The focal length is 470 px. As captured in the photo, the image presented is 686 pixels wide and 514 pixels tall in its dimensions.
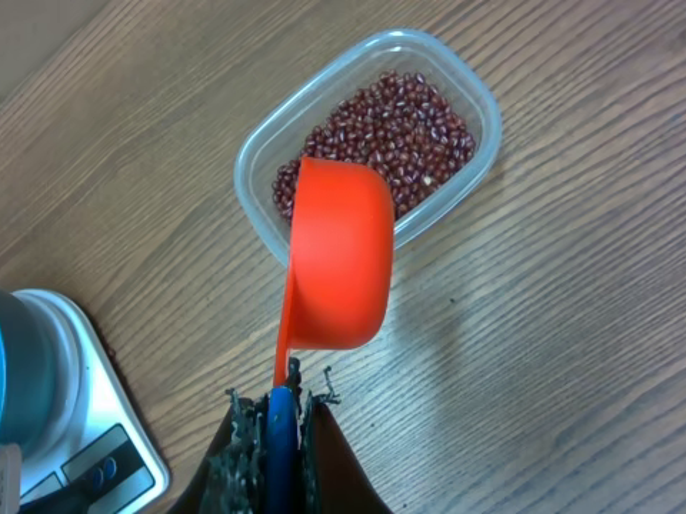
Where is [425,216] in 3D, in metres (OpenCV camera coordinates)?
(0.047, -0.024, 0.275)

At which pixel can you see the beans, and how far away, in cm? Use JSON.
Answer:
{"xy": [402, 120], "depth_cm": 31.3}

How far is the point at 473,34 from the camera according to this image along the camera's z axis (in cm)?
36.0

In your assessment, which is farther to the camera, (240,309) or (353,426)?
(240,309)

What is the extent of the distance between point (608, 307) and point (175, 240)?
1.058ft

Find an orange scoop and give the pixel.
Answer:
(342,257)

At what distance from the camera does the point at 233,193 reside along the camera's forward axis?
381 millimetres

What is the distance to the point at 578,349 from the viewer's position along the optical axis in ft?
1.018

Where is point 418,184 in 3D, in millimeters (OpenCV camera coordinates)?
(47, -46, 302)

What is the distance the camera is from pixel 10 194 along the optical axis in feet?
1.424

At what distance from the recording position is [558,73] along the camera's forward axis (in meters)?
0.342

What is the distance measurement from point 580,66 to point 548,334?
0.189 m

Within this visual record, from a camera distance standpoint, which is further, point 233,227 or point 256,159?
point 233,227

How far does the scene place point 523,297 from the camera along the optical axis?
1.056ft

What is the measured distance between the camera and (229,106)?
396 mm

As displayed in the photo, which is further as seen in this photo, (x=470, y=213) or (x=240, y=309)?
(x=240, y=309)

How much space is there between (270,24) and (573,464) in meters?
0.403

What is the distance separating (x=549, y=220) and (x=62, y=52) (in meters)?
0.485

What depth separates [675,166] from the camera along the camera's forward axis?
31.7 centimetres
